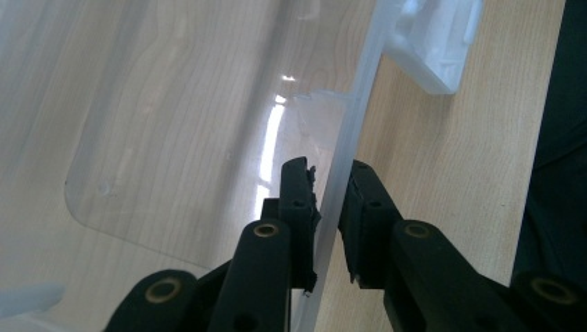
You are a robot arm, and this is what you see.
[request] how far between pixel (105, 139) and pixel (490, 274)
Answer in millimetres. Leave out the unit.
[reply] 259
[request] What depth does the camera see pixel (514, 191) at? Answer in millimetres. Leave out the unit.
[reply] 171
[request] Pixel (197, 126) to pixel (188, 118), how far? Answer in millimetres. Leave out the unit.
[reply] 9
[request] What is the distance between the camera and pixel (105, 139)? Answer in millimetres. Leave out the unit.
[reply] 209
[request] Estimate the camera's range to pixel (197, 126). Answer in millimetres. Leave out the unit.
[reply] 201
